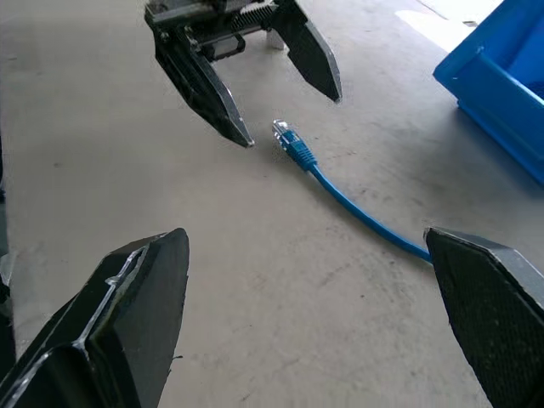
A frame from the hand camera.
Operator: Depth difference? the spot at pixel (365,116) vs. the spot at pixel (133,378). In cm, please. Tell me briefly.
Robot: Estimated 18.8 centimeters.
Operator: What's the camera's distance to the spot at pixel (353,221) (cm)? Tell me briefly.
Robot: Somewhere near 20.1 centimeters.
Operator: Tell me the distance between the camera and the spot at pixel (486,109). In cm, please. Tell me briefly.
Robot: 22.6 centimeters.
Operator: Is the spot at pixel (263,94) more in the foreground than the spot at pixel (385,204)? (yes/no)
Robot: no
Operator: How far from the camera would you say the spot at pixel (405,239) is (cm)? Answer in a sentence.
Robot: Its depth is about 19.0 centimeters.
